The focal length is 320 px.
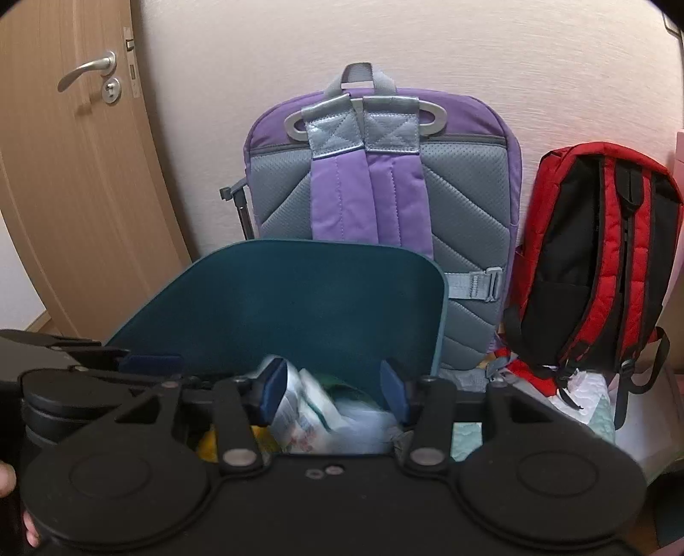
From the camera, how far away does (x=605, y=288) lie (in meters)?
0.33

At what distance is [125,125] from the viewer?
0.46 meters

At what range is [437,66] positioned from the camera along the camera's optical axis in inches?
14.12

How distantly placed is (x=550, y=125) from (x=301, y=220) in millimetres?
388

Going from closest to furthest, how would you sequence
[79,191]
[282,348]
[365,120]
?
[365,120], [282,348], [79,191]

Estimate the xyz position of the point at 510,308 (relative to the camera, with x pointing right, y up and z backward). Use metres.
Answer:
(0.237, -0.022, -0.389)

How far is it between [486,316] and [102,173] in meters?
0.77

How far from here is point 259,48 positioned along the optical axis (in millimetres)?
414

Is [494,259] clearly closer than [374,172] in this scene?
No

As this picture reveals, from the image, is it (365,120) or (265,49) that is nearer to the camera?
(365,120)

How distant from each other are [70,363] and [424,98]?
31.3cm

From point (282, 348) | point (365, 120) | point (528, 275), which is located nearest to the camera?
point (365, 120)

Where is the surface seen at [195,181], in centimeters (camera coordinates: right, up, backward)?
(-30.8, 24.0, -61.9)

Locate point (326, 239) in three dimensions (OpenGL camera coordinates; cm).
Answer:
(-0.9, 4.9, -29.6)

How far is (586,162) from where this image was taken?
0.29m

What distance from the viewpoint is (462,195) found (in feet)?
0.90

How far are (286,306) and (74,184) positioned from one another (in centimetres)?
67.5

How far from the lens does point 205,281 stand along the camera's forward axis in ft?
0.94

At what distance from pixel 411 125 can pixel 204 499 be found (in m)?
0.28

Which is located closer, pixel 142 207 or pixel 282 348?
pixel 282 348

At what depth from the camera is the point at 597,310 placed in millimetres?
337

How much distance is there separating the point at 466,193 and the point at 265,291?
0.716ft

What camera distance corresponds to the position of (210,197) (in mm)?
633
